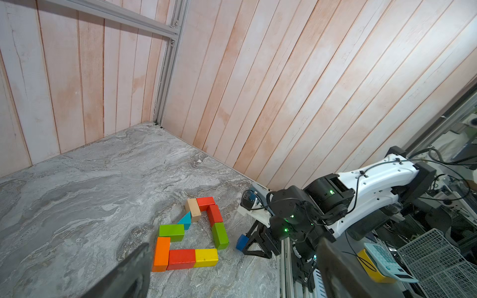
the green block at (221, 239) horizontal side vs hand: left
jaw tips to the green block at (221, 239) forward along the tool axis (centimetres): 24.4
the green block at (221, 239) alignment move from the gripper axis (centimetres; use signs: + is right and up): [-3.5, -31.7]
